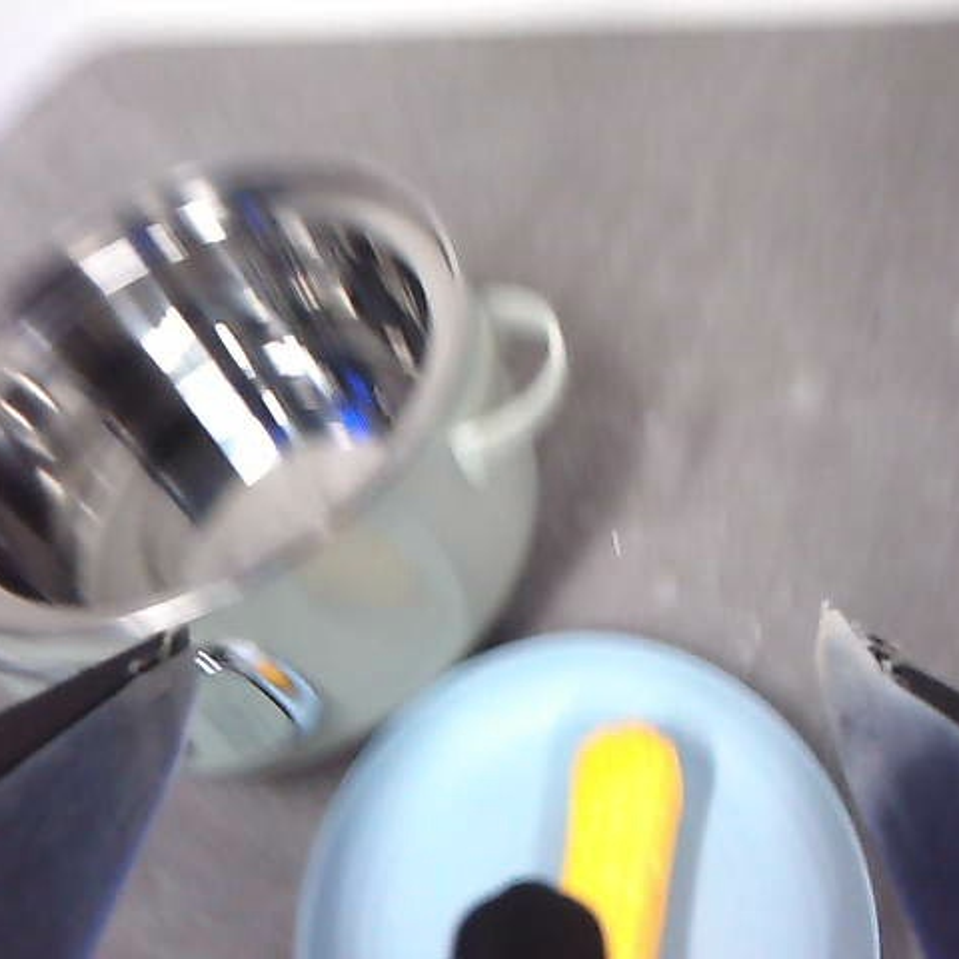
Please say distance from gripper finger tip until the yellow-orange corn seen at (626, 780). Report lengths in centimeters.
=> My estimate: 20.1cm.
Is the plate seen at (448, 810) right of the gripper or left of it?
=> Left!
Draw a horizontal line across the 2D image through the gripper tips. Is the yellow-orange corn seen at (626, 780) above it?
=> No.
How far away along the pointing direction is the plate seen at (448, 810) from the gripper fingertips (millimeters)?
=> 171mm from the fingertips.
